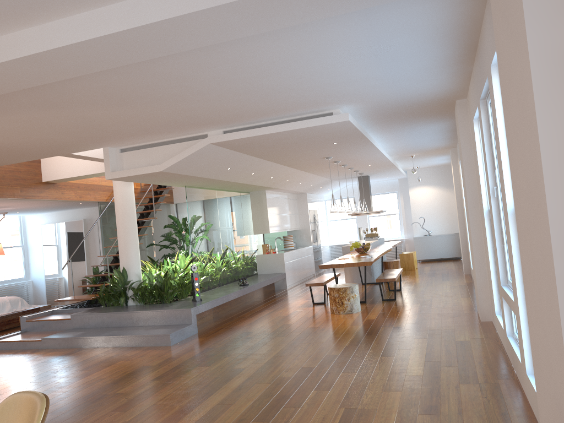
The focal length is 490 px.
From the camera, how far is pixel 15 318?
361 inches

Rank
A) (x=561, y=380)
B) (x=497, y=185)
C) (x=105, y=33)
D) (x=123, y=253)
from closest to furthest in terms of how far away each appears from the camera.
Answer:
(x=561, y=380) → (x=105, y=33) → (x=497, y=185) → (x=123, y=253)

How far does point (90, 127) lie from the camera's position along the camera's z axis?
18.1 ft

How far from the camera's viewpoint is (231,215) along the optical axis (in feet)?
33.4

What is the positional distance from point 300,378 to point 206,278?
15.4 feet

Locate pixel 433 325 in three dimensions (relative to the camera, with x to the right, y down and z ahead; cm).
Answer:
(185, 139, 596)

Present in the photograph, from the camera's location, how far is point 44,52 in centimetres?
311

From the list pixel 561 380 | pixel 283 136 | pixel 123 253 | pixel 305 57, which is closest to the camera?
pixel 561 380

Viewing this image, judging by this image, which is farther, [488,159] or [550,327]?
[488,159]

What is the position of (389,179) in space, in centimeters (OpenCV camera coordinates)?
(325, -98, 1481)

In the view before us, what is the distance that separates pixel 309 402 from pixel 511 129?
8.70 feet

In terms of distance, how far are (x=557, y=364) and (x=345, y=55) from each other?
301 centimetres

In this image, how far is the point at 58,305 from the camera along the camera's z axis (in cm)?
1217

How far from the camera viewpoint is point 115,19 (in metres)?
2.93

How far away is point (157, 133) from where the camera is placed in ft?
20.1

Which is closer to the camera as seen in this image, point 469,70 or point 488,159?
point 488,159

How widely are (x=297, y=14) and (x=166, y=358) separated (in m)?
4.19

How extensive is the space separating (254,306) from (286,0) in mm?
6822

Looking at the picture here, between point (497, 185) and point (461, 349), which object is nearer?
point (497, 185)

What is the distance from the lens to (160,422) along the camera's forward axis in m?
3.67

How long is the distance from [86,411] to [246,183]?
5.64 metres

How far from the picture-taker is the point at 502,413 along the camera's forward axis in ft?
10.5

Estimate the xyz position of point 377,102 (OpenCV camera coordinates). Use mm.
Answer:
(1114, -1269, 5696)
